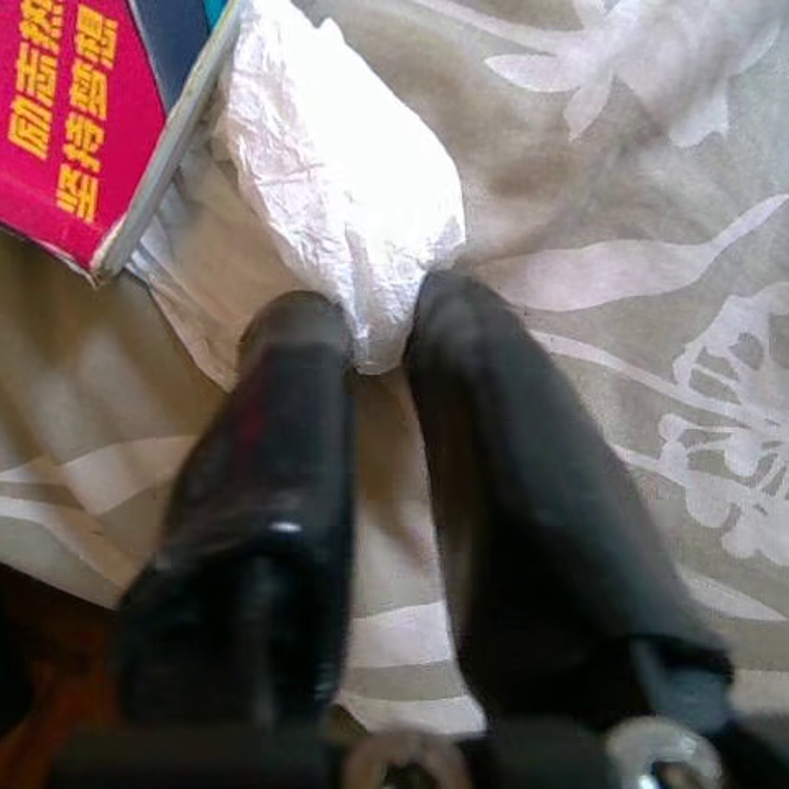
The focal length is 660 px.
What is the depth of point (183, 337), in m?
0.10
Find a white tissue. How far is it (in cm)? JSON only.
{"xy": [350, 181], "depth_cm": 9.6}
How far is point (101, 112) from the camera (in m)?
0.09
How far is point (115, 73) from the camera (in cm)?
8.9
